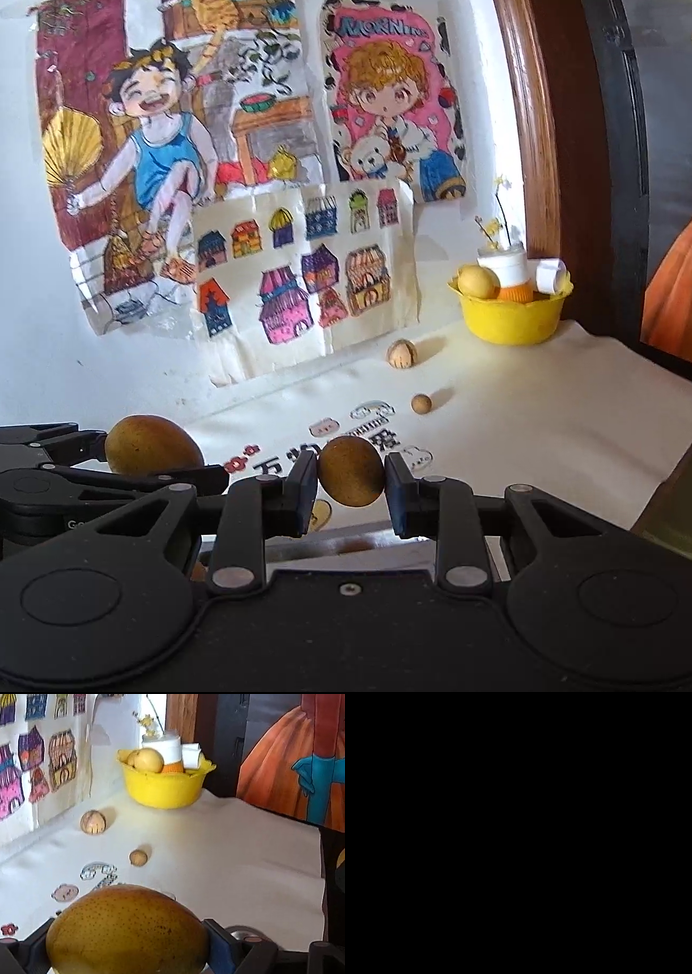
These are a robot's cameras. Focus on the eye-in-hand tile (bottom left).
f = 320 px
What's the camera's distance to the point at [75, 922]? Maybe 105 mm.
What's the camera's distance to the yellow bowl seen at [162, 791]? Maybe 633 mm.
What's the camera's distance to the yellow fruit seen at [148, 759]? Maybe 591 mm.
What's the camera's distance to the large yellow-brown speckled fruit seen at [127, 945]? Maybe 100 mm.
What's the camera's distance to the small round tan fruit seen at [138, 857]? Maybe 485 mm.
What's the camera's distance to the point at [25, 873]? Maybe 435 mm.
